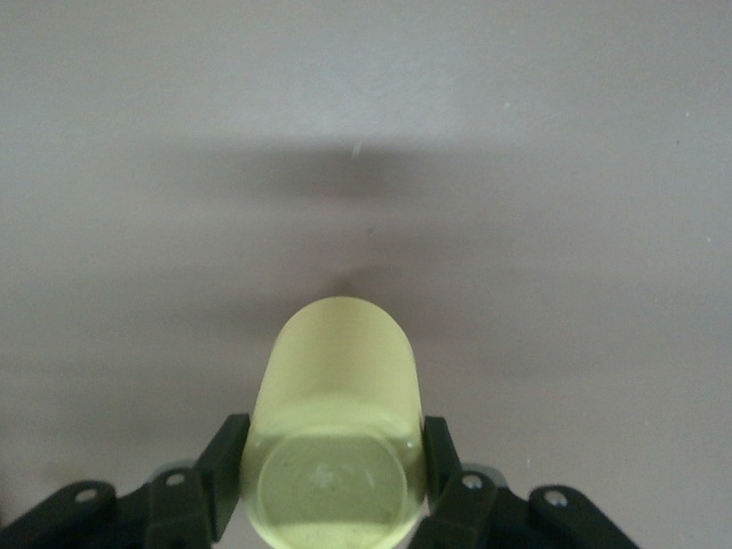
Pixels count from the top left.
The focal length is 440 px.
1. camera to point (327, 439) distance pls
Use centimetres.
about 11.9 cm
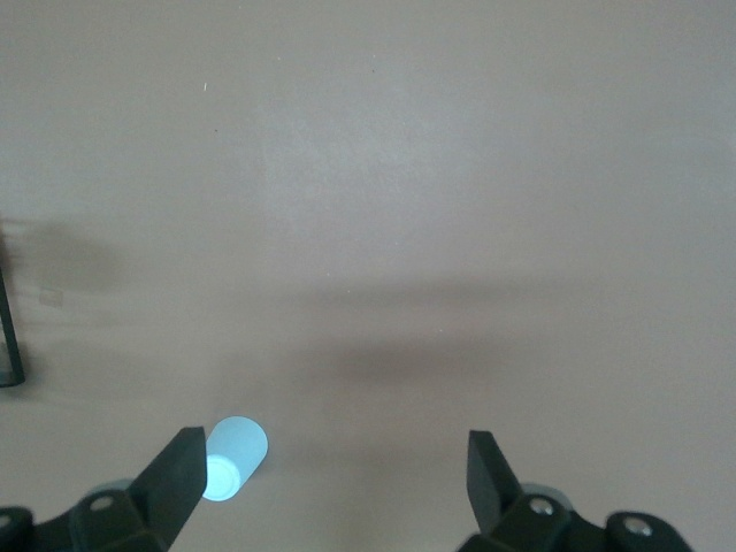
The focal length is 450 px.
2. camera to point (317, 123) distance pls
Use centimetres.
about 52.0 cm
